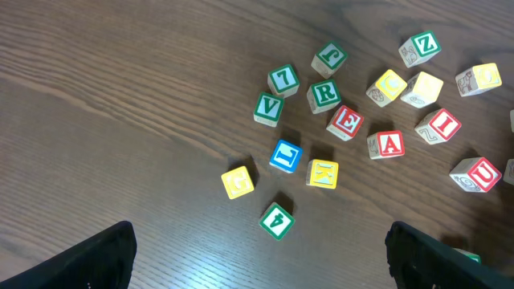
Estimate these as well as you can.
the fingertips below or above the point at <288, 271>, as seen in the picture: above
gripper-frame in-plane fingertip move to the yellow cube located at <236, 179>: 2.5 cm to the left and 9.4 cm down
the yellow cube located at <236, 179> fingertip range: 20.4 cm
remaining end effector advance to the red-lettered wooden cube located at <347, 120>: 21.8 cm
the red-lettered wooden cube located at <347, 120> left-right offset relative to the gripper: 10.5 cm to the right
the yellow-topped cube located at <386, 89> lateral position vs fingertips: 15.4 cm to the right
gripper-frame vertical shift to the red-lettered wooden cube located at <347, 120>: 3.8 cm down
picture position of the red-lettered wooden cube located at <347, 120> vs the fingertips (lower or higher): higher
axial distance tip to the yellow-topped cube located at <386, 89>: 24.0 cm
